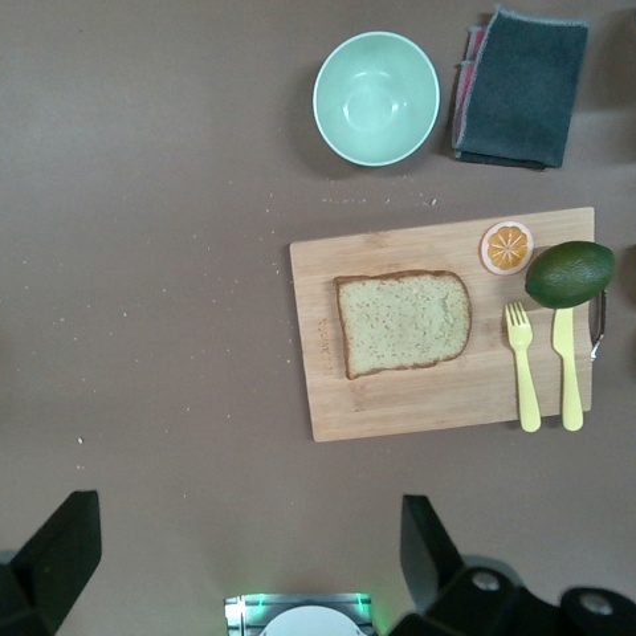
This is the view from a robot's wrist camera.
(1) I'm trying to aim at the slice seen at (x=402, y=318) — tell me the sideways and up/down shift.
Solution: Right 5.5 in, up 0.6 in.
(2) Forward gap along the tool axis between gripper tips and the slice seen at (x=402, y=318)?
Solution: 16.0 in.
